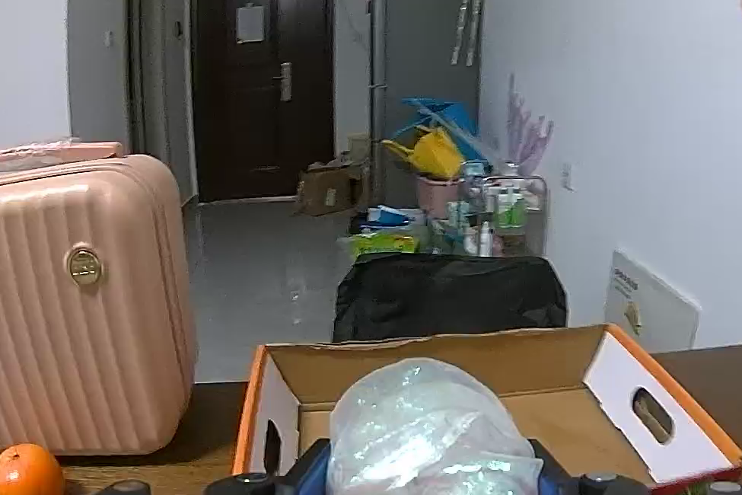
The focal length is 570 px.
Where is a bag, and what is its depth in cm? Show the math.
Location: (432, 480)
Edge pixels: (327, 478), (537, 488)
Apparent size = √((537 − 327)² + (488 − 478)²) = 210 px
Actual size ≈ 4.7 cm
Distance from the camera = focal length × actual size / apparent size = 570 × 4.7 / 210 = 12.8 cm
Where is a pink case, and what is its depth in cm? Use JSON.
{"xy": [28, 298], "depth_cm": 34.0}
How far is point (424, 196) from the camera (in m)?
2.736
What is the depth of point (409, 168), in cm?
279.6
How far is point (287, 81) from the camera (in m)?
4.212
